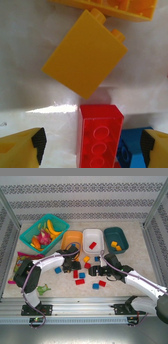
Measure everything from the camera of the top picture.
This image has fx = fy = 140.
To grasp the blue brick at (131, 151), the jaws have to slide right.
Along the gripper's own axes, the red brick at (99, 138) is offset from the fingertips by 0.5cm right, 1.4cm down and 1.0cm forward.
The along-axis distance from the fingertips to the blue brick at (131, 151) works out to 1.2cm.
